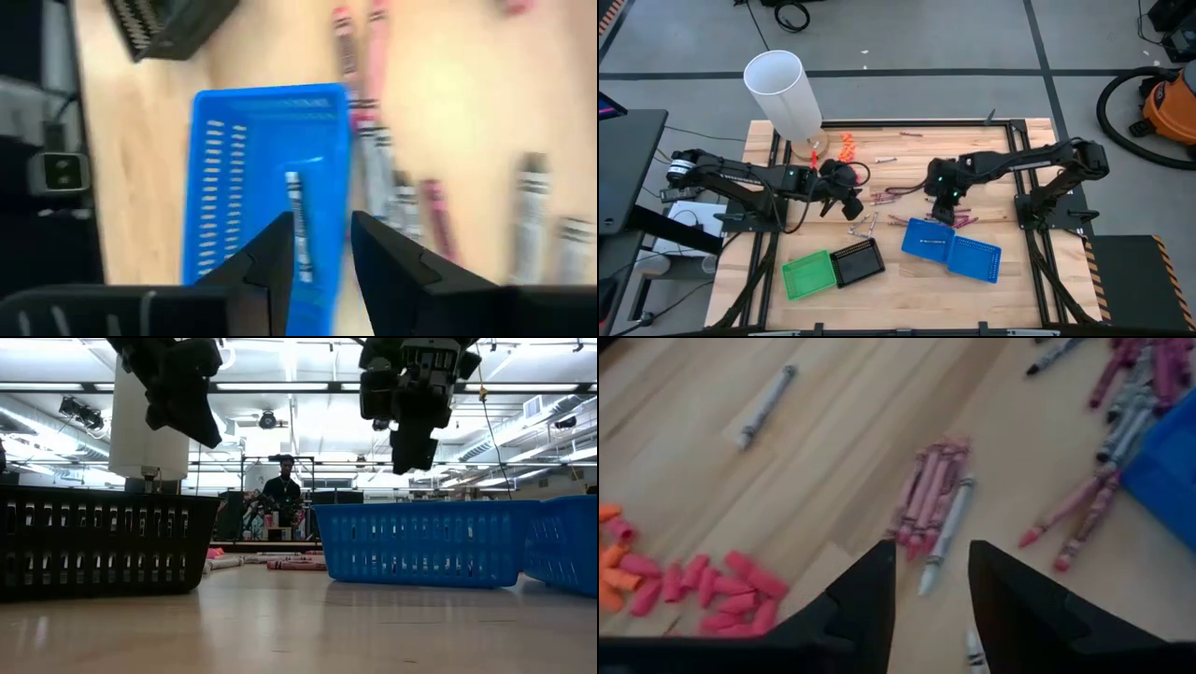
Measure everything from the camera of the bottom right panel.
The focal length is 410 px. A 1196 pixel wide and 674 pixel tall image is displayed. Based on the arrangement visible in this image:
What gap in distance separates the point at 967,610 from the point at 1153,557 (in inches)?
5.37

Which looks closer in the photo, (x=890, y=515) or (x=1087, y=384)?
(x=890, y=515)

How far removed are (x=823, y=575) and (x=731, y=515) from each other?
79 mm

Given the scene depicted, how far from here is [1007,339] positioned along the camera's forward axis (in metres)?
0.341

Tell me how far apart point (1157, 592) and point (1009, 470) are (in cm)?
12.7

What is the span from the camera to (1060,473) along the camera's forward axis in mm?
298

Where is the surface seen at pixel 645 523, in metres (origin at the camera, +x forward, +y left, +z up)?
(0.278, 0.174, -0.012)

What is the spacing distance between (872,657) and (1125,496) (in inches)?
11.26

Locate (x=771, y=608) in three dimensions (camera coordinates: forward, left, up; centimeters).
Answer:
(25.5, 7.8, -6.4)

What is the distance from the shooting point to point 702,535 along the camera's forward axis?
0.277 meters

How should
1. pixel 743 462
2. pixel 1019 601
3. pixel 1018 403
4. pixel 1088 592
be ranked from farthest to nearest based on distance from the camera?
pixel 1018 403, pixel 743 462, pixel 1088 592, pixel 1019 601

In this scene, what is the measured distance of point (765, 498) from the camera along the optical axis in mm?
287

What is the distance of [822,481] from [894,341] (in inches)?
5.54

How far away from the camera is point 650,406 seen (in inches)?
12.27

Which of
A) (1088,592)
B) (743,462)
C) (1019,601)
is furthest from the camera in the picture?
(743,462)

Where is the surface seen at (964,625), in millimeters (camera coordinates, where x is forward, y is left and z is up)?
(259, -42, -75)

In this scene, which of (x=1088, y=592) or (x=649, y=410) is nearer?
(x=1088, y=592)

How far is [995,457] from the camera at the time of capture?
301 mm

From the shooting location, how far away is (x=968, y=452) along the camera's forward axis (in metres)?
0.300

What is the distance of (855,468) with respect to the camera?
296mm

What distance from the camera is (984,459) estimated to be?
300 millimetres

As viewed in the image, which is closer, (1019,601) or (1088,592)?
(1019,601)

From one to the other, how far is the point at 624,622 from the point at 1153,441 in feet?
1.153
